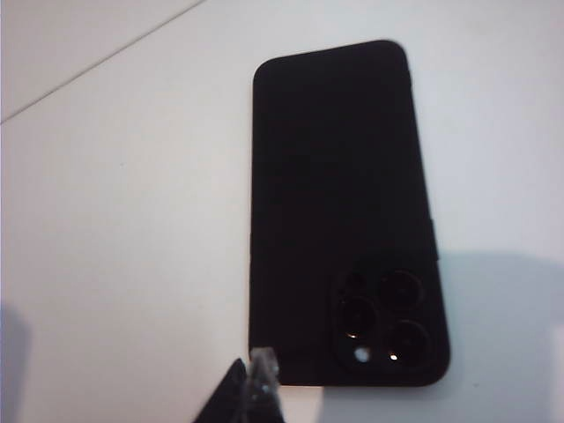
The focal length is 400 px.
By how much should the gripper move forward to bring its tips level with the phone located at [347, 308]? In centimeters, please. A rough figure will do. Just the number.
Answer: 6
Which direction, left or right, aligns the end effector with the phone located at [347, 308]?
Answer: right
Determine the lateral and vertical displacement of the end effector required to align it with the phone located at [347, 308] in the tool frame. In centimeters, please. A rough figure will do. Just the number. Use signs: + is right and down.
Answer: [3, 4]
